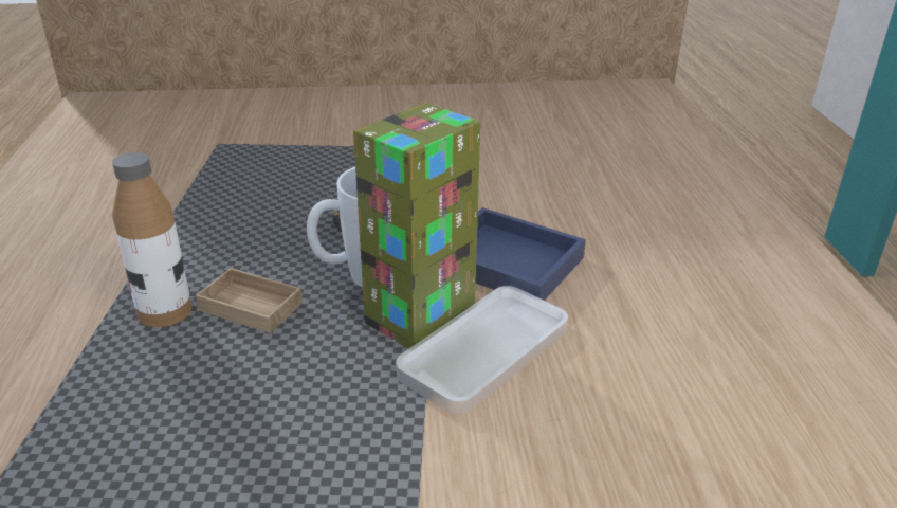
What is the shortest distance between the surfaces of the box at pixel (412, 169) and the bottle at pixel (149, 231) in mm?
171 millimeters

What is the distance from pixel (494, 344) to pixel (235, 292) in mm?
269 millimeters

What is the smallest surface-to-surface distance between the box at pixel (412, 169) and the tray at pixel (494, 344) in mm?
4 millimeters

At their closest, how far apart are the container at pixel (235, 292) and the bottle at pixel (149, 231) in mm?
7 millimeters

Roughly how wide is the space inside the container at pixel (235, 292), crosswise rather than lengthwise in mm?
49 millimeters

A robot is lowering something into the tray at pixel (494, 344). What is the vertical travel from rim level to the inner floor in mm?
10 millimeters

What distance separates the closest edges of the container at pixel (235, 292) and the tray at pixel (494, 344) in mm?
132 millimeters

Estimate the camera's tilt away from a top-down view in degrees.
58 deg

